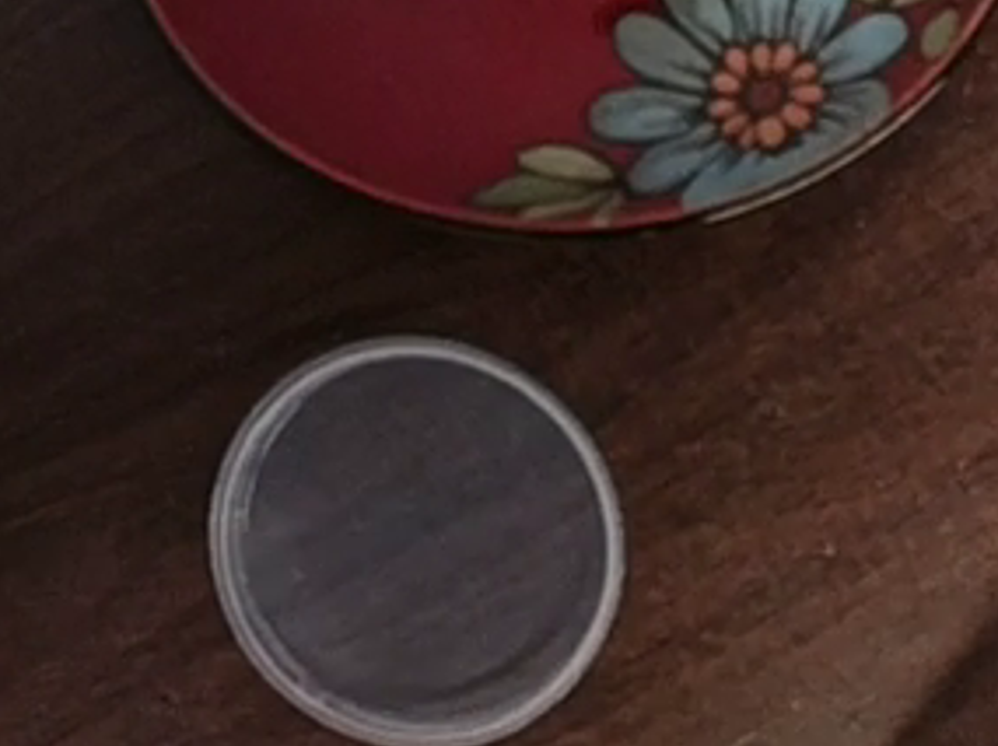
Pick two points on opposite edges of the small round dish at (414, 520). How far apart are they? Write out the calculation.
Physical size ≈ 6.8 cm
Edges: (233, 453), (603, 637)
Size in the image = √((603 − 233)² + (637 − 453)²) = 413 px
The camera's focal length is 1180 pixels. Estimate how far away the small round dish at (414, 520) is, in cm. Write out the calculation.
Distance from the camera = focal length × physical size ÷ size in the image = 1180 × 6.8 ÷ 413 = 19.4 cm
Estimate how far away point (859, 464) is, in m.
0.183
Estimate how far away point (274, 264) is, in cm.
19.3
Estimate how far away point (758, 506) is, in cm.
18.4
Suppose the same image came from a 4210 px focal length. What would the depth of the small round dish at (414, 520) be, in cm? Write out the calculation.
Distance from the camera = focal length × physical size ÷ size in the image = 4210 × 6.8 ÷ 413 = 69.3 cm
